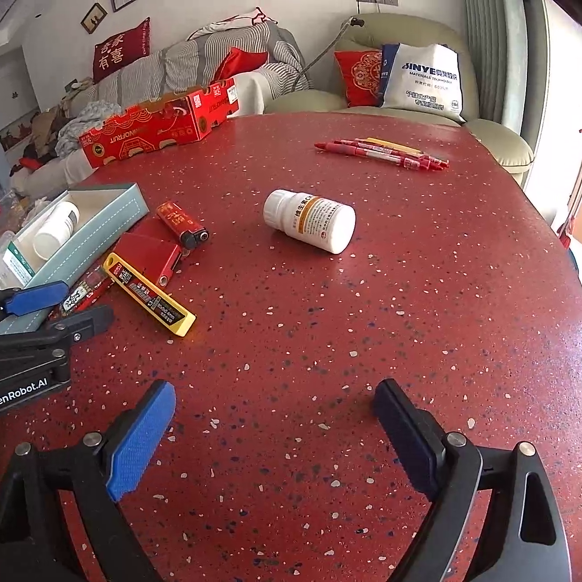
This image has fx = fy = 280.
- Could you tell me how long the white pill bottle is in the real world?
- 6.4 centimetres
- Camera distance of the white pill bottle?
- 16.4 centimetres
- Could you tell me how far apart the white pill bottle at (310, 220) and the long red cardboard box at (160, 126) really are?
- 41.6 centimetres
